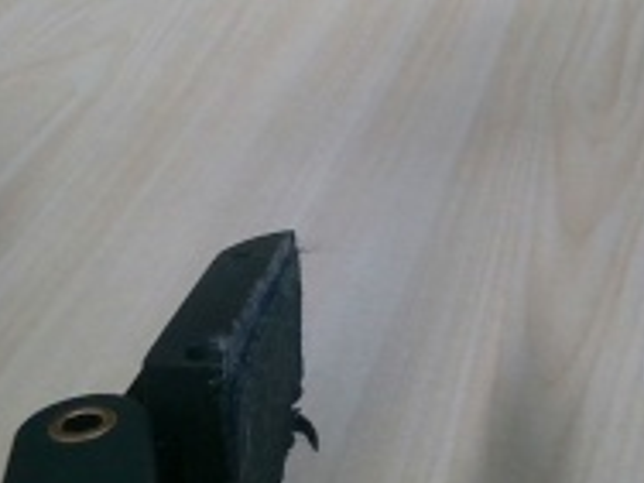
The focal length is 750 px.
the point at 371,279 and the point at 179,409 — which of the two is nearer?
the point at 179,409

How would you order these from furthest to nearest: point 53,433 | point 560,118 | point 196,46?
point 196,46, point 560,118, point 53,433

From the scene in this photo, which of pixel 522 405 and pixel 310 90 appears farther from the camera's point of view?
pixel 310 90

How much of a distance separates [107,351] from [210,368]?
11.6 cm

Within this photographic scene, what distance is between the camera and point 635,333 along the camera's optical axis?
0.17 metres

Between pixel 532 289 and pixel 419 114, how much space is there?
71 mm

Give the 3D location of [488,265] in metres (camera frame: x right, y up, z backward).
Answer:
(0.042, -0.006, -0.184)

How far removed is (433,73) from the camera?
23.5 cm

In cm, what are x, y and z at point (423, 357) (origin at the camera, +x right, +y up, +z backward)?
(2.4, -2.7, -17.0)

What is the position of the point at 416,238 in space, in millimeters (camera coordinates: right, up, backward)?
(25, 1, -193)

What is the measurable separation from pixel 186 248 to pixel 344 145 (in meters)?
0.05

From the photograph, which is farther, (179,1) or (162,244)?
(179,1)

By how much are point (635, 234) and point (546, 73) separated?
69 millimetres

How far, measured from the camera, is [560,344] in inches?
6.57

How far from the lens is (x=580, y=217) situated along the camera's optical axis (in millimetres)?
190

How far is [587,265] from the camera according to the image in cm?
18.0

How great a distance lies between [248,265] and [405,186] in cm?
11.4

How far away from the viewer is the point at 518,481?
5.83 inches

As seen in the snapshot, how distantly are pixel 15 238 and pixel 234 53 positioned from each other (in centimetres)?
9.2

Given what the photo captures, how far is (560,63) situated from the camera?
231 millimetres

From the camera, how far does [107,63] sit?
25.6cm

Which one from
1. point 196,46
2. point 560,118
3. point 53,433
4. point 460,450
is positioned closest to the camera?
point 53,433

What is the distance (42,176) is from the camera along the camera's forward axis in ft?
0.73
